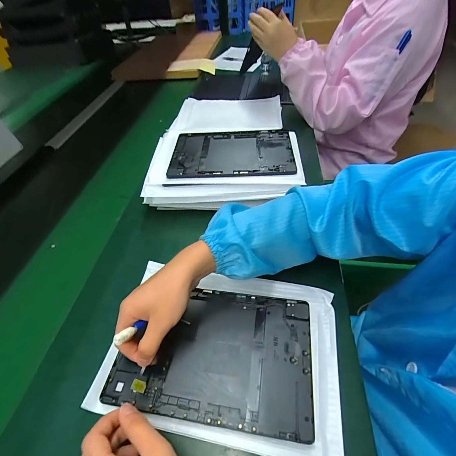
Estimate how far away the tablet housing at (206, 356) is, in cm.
33.5
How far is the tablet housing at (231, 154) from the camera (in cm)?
52.9
